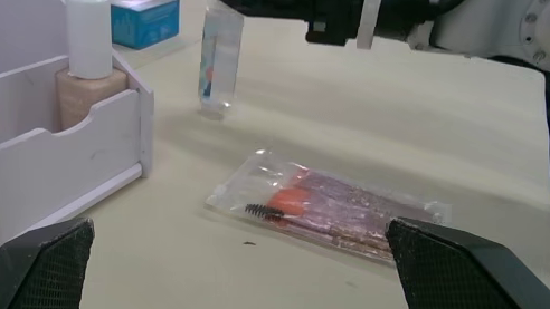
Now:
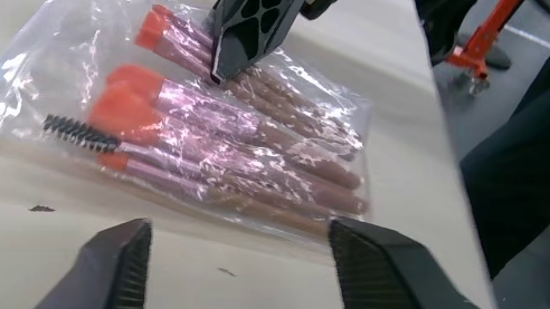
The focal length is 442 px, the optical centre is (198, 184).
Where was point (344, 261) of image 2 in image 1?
on the gripper
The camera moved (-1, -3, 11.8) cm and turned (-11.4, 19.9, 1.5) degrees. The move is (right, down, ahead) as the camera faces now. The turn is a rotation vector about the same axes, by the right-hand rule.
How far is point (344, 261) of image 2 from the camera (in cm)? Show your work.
Match in image 1: it moves with the camera, so can't triangulate
Estimated depth ≈ 9.1 cm
